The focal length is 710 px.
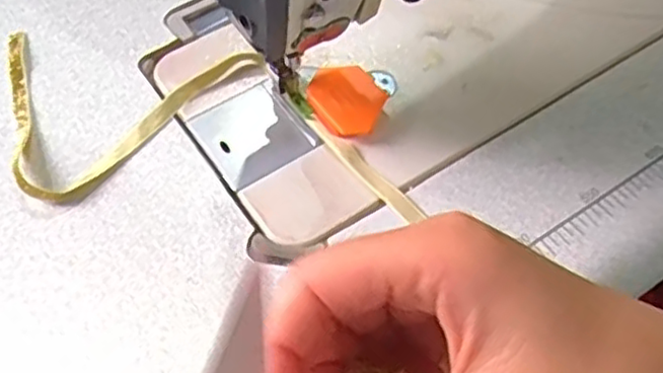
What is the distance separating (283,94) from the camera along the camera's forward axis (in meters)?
0.44

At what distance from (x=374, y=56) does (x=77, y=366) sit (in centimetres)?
25.4

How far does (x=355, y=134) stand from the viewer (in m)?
0.41

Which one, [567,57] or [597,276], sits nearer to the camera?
[597,276]

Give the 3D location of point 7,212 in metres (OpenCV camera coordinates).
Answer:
(-0.185, 0.015, 0.406)

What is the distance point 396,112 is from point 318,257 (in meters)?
0.27

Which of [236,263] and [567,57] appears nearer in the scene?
[236,263]

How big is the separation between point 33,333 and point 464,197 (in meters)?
0.24

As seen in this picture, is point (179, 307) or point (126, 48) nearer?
point (179, 307)

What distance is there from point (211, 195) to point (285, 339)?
23.7cm

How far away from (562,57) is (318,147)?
0.560 feet

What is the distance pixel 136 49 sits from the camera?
18.77 inches

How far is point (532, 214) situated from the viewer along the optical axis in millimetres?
392

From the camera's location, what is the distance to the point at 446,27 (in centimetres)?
47.0

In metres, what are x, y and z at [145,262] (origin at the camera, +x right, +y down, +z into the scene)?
(-0.100, 0.041, 0.383)

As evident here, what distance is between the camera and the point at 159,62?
0.47 metres

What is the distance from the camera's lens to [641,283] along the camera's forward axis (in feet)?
1.24

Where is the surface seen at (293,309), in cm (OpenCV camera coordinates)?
(-0.9, 3.1, 17.7)

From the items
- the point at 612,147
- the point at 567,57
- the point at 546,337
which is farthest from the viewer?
the point at 567,57

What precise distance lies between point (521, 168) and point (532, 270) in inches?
9.44

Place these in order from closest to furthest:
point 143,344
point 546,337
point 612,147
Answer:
point 546,337 < point 143,344 < point 612,147

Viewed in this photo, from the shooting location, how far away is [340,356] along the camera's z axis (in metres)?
0.20

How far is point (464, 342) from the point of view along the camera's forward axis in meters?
0.18
